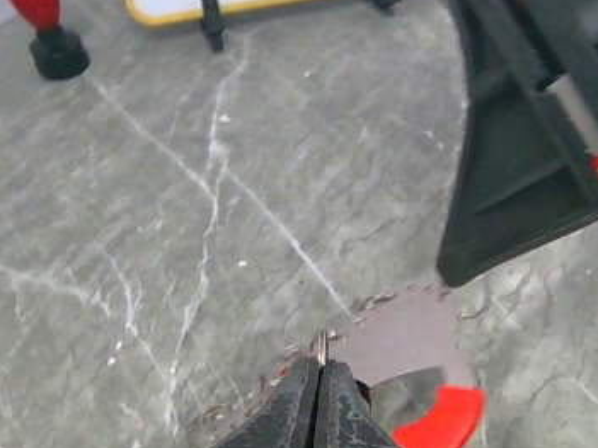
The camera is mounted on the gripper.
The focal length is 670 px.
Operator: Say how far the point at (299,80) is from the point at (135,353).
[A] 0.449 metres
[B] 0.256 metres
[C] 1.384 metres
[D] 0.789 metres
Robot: B
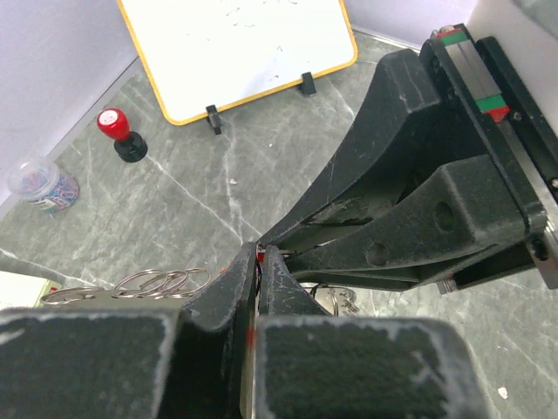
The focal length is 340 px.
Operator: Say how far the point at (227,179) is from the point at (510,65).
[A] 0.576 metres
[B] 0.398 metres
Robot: B
